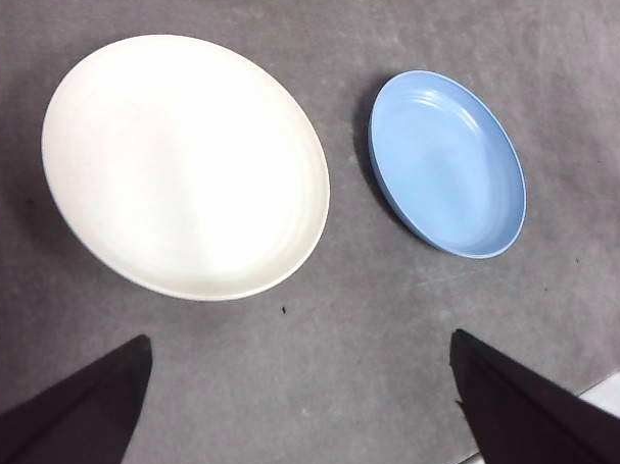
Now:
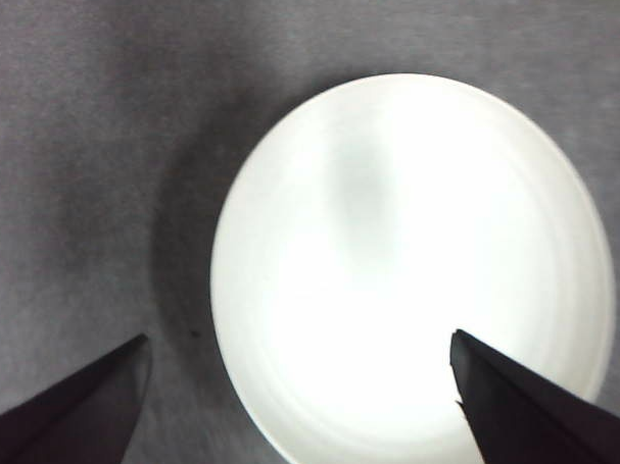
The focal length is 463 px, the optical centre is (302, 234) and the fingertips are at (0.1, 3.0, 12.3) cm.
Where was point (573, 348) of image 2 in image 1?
[309, 223]
